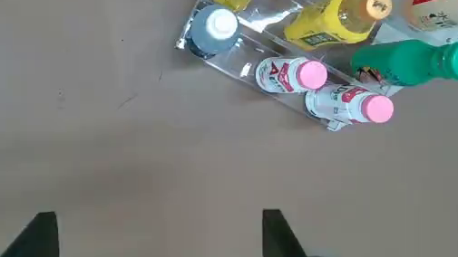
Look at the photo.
**How distant is the green bottle seen at (405, 61) from the cap seen at (377, 107) in millimeters?**
71 mm.

**Before I pick it up, is the cap seen at (377, 107) wider than 30 mm? Write 1 for yes and 0 for no.**
1

